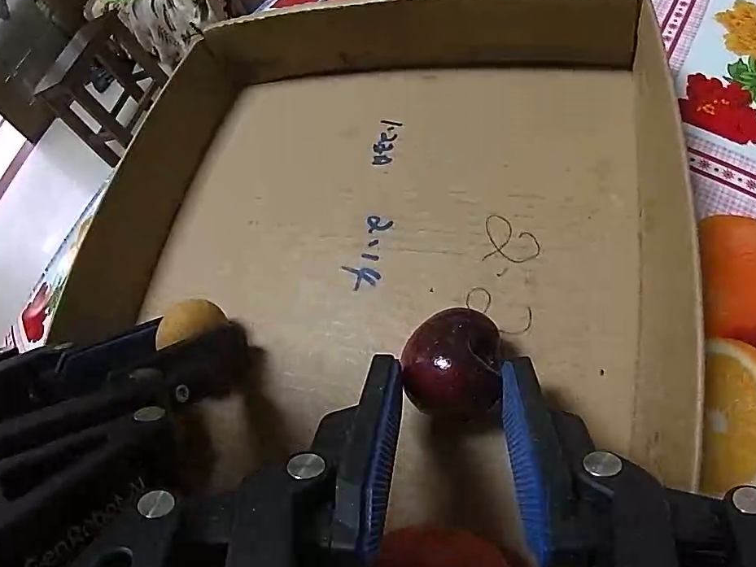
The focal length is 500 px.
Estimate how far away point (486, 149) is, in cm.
17.9
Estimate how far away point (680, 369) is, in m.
0.10
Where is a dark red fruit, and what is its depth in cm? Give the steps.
Position in the image: (452, 361)
Opposite edges: (447, 421), (455, 307)
Size in pixels = √((455 − 447)² + (421 − 307)²) = 114 px
Physical size ≈ 3.0 cm
Depth = focal length × physical size / size in pixels = 500 × 3.0 / 114 = 13.2 cm
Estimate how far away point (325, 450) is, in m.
0.08
